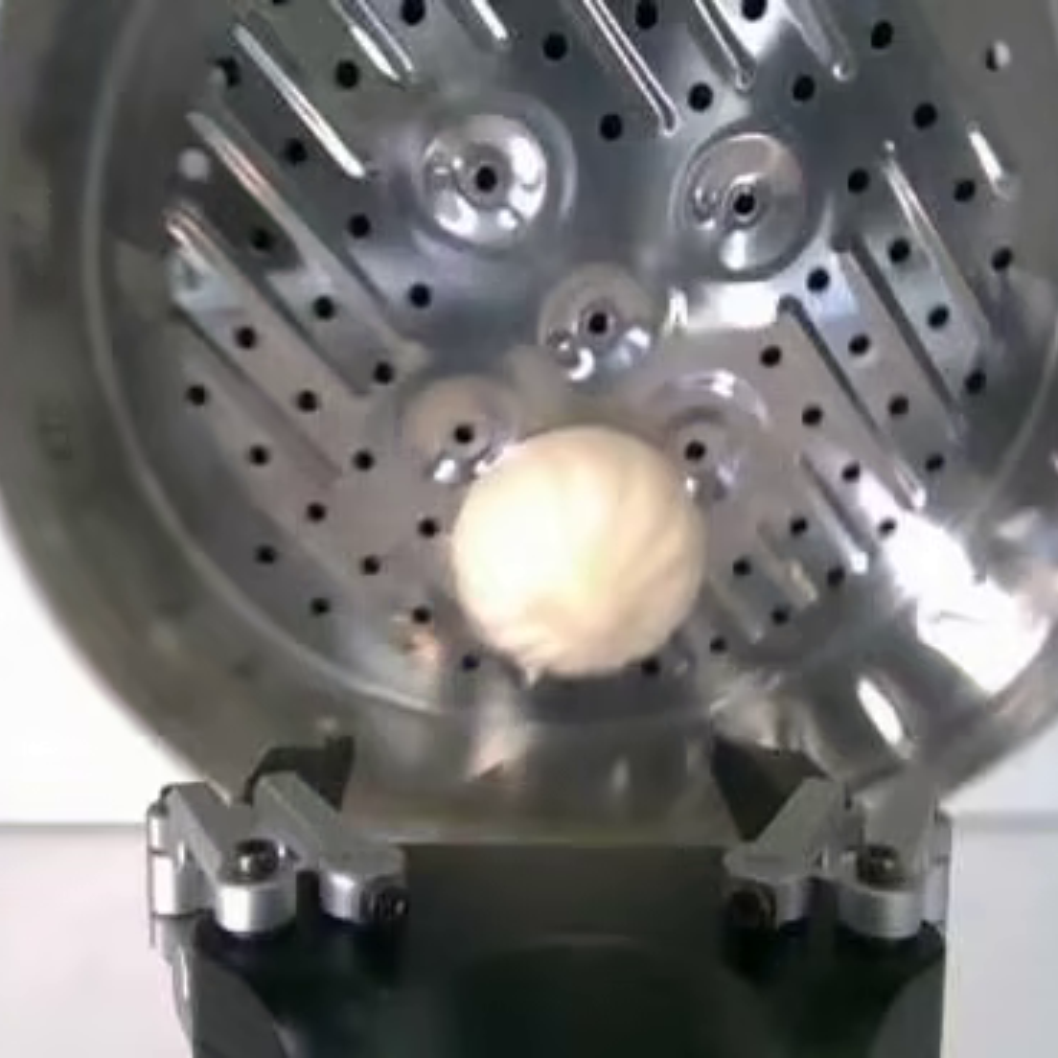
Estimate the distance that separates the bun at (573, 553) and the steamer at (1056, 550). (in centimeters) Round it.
14 centimetres.
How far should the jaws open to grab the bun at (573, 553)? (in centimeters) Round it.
8 centimetres.
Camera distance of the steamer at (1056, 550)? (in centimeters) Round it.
26 centimetres.
